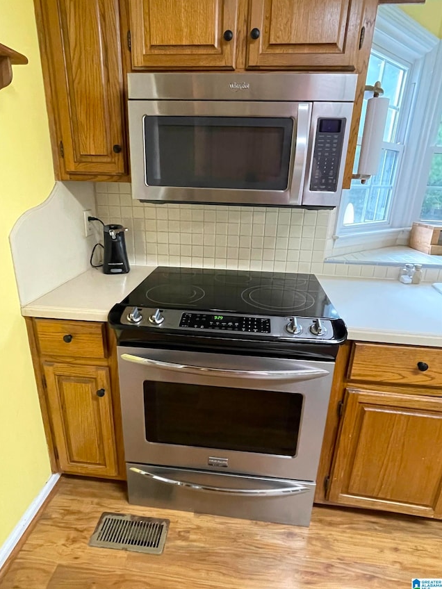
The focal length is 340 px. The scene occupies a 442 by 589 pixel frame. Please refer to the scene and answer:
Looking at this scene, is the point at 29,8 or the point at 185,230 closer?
the point at 29,8

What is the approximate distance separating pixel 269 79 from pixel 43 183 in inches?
37.7

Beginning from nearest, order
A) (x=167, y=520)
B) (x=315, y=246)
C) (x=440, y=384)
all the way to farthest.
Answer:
(x=440, y=384) → (x=167, y=520) → (x=315, y=246)

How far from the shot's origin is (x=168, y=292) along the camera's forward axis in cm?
147

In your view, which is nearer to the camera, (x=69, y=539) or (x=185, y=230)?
(x=69, y=539)

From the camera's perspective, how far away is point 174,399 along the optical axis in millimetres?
1336

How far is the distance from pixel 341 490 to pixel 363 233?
51.0 inches

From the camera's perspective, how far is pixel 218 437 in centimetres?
137

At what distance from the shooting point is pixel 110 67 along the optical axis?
1.31 meters

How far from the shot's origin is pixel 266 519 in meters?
1.47

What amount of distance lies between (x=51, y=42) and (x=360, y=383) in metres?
1.72

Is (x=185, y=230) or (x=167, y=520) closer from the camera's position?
(x=167, y=520)

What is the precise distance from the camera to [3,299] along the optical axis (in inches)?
47.3

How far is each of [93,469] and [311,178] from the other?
1544 mm

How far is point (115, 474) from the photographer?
155 centimetres

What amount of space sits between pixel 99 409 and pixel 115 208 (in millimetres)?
996

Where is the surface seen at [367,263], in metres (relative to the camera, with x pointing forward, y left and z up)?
(1.77, -0.75, 0.16)

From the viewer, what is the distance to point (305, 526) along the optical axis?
1.46 meters

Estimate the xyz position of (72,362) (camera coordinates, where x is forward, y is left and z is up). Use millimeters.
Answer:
(1374, 592, -270)

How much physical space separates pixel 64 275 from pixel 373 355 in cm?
132

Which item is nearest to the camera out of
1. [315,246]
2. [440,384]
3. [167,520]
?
[440,384]

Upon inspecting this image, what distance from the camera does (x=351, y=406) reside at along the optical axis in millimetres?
1287

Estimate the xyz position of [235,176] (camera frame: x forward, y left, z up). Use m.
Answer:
(1.33, -0.06, 0.45)
